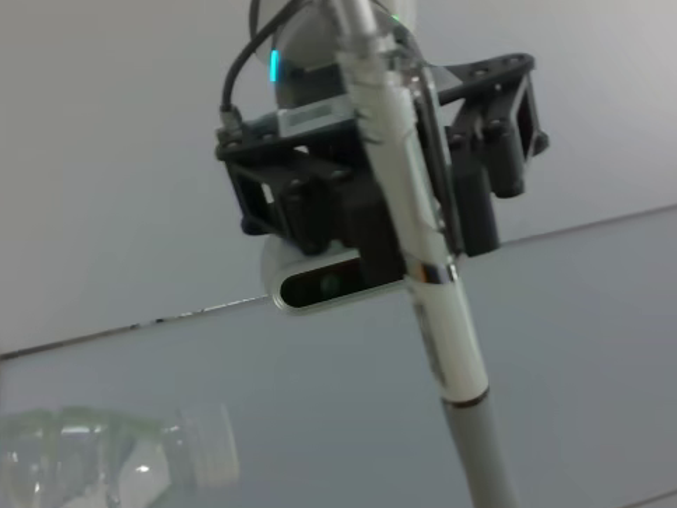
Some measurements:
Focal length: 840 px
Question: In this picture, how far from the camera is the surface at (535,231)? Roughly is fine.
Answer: Somewhere near 100 centimetres.

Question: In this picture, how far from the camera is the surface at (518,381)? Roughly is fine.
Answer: Somewhere near 78 centimetres.

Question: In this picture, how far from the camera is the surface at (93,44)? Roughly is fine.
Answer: Somewhere near 79 centimetres.

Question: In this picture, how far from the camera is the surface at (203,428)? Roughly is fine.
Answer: Somewhere near 33 centimetres.

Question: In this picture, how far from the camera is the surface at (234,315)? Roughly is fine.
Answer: Somewhere near 92 centimetres.

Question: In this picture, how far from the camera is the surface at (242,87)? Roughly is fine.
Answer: Somewhere near 83 centimetres.

